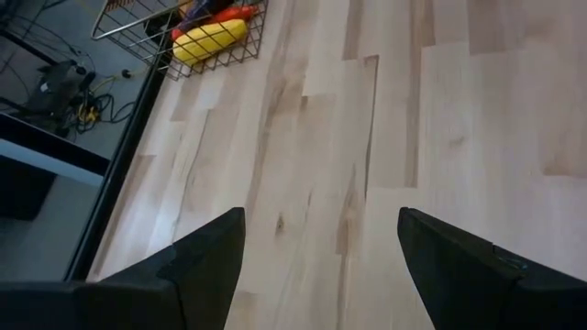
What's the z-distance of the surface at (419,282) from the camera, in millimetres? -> Approximately 92 millimetres
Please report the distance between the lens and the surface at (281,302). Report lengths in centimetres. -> Approximately 26.8 centimetres
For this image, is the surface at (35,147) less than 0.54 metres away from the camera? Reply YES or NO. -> NO
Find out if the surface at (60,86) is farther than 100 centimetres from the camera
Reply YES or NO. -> YES
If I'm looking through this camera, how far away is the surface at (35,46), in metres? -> Approximately 2.942 metres
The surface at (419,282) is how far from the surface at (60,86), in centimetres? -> Approximately 344.3 centimetres
